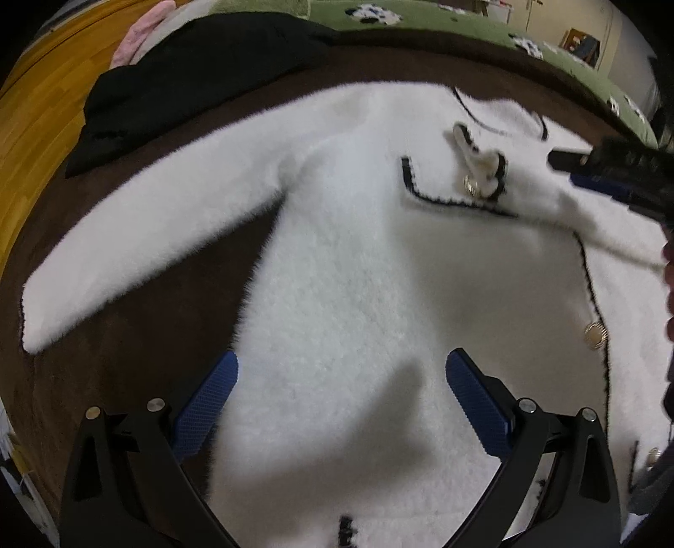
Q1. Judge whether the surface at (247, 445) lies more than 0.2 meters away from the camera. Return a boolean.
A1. false

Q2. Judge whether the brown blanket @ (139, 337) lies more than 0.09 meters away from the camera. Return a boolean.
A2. true

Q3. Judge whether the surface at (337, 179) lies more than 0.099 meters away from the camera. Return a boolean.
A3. true

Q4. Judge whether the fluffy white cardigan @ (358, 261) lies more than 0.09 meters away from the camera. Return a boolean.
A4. true

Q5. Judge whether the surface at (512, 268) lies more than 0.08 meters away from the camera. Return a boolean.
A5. true

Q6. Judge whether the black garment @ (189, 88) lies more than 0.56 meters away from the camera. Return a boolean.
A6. false

